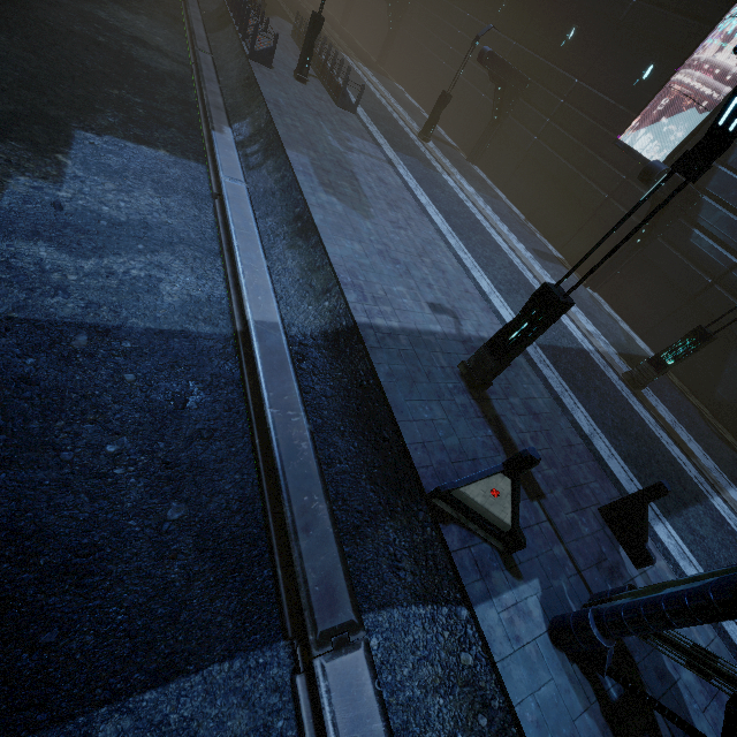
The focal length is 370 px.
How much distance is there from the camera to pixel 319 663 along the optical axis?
392 cm

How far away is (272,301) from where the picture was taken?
721cm

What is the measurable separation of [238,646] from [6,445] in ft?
12.2

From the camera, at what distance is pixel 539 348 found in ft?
34.8

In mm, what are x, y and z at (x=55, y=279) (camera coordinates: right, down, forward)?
(-5263, -1502, 6203)

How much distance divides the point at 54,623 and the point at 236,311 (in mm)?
5206

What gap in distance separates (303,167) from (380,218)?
2.74 meters

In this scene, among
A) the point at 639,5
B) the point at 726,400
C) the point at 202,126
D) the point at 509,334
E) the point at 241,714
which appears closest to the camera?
the point at 241,714

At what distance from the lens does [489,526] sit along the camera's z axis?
214 inches

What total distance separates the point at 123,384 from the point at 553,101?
24.2 m

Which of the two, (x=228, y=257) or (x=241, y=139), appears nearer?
(x=228, y=257)

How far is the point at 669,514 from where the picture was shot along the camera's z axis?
26.9 ft

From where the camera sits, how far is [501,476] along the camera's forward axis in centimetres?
545

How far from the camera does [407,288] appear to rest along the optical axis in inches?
364

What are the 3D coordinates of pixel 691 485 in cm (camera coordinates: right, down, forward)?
(836, 303, 954)

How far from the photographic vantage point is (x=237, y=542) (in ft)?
16.3

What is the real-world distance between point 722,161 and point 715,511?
1343 cm

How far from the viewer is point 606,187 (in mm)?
17188

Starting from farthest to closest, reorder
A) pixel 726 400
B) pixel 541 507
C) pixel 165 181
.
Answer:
1. pixel 726 400
2. pixel 165 181
3. pixel 541 507

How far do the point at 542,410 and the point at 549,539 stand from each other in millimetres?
3252

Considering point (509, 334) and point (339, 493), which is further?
point (509, 334)

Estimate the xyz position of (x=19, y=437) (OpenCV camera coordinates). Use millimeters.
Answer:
(-4353, 853, 4590)

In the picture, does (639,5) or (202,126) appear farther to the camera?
(639,5)
